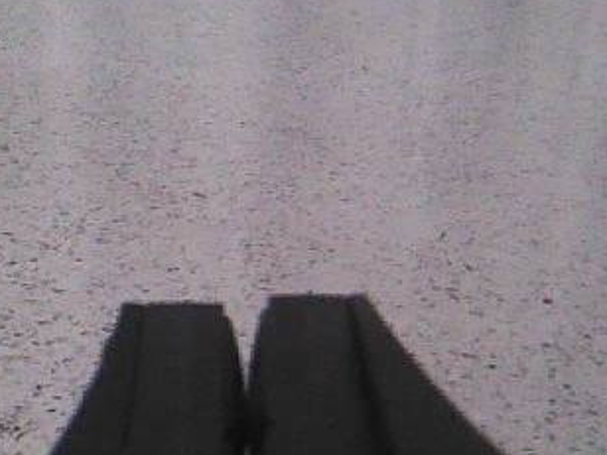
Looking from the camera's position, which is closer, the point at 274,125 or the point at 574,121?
the point at 274,125

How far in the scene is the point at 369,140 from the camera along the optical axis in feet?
1.38

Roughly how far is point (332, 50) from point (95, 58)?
130mm

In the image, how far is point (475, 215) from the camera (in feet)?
1.21

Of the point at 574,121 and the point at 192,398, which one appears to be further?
the point at 574,121

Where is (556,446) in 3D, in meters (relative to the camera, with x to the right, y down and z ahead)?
(0.063, 0.054, 0.262)

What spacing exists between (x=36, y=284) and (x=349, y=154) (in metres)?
0.15

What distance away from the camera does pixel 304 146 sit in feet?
1.35

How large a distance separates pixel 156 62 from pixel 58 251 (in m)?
0.19

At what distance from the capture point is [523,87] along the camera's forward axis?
19.52 inches

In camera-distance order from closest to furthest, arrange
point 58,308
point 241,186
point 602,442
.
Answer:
point 602,442, point 58,308, point 241,186

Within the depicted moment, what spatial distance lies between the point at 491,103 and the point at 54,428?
29.4cm

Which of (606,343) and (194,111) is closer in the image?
(606,343)

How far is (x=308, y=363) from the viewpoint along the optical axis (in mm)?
98

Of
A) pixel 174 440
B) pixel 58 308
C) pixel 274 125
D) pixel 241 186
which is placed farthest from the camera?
pixel 274 125

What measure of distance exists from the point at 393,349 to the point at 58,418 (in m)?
0.17

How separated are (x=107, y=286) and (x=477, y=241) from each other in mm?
132

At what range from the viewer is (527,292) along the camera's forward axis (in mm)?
324

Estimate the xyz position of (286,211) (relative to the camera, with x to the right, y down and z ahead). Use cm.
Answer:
(-0.6, -0.6, 35.8)

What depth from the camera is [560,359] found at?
294 mm

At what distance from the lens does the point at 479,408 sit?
0.27 m

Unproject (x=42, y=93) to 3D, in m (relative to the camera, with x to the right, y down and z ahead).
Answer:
(-0.120, -0.061, 0.436)

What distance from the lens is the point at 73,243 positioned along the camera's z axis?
1.066ft
